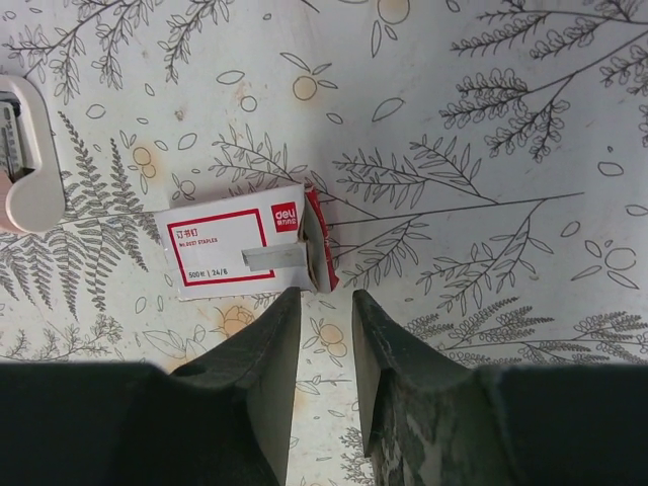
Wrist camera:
How far back from the lens is the spot at [338, 201]? Use millimeters.
Answer:
145 mm
Which one's nearer, the spot at [294, 249] or the spot at [57, 425]?
Answer:
the spot at [57, 425]
So how much further back is the spot at [151, 111] than the spot at [229, 33], then? Use millimeters.
Answer:
20 mm
How far is the spot at [395, 331] from where the picture was taken? Use millimeters.
Answer:
98 mm
Could you estimate how far the spot at [531, 34] is from the camera? Use millimeters.
Answer:
110 mm
If you measured straight from the spot at [294, 249] to the spot at [229, 33] with a ruler, what would you get? Use millimeters.
Answer:
78 mm
Kindly provide the distance between the spot at [531, 34] and the spot at [395, 331]. Use millimeters.
Answer:
91 mm
